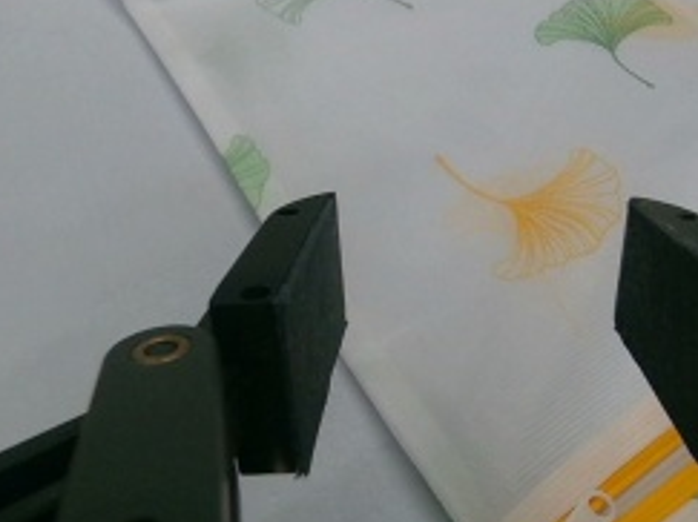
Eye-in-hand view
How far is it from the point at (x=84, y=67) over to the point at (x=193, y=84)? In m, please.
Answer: Estimated: 0.039m.
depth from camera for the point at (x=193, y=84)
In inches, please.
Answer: It's 8.9in away.
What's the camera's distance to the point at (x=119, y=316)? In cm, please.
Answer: About 17.9cm from the camera.
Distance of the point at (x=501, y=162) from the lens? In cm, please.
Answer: It's 20.3cm away.
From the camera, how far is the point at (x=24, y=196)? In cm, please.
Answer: Approximately 20.1cm.
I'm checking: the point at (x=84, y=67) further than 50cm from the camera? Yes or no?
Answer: no
